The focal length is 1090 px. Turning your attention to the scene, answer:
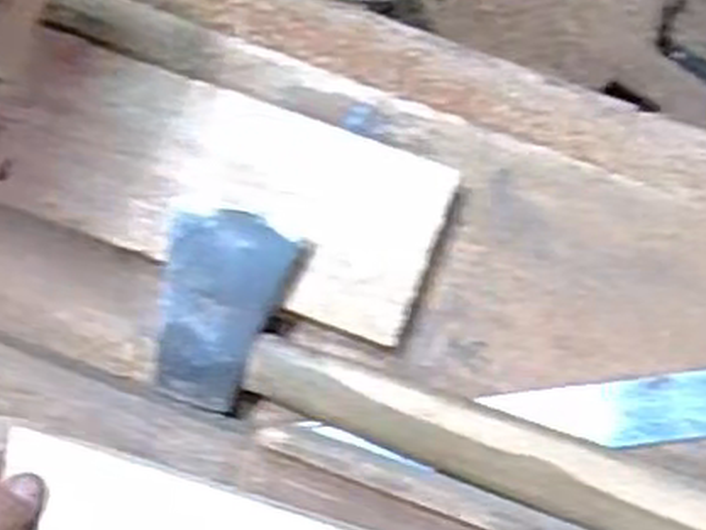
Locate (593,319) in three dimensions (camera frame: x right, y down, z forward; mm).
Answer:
(137, 31, 625)

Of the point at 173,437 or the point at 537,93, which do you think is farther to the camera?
the point at 537,93

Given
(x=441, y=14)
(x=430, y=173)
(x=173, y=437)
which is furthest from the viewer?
(x=441, y=14)

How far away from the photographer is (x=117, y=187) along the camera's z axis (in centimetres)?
64.2

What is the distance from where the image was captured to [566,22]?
109.8cm

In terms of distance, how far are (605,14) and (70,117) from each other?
2.106 feet

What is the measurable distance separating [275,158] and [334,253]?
0.218ft

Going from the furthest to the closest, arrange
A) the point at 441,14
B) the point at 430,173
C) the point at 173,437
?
the point at 441,14, the point at 430,173, the point at 173,437

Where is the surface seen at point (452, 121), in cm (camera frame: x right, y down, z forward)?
(5.8, -8.3, 65.3)

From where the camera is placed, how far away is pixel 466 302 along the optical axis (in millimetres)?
630

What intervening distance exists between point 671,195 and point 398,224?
0.160m

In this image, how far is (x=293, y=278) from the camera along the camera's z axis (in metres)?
0.613

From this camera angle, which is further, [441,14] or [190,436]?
[441,14]

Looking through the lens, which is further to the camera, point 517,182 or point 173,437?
point 517,182

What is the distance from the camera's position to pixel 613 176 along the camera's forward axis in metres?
0.636

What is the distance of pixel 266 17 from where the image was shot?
68.5 centimetres

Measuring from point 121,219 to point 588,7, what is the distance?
25.03 inches

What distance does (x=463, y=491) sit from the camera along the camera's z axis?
52.8 cm

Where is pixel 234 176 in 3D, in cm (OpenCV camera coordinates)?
(-6.8, -4.9, 62.5)

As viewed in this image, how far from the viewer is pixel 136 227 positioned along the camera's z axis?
2.105ft

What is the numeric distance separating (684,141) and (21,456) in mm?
422

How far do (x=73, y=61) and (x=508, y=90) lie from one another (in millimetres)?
259

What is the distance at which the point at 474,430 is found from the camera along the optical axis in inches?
22.57
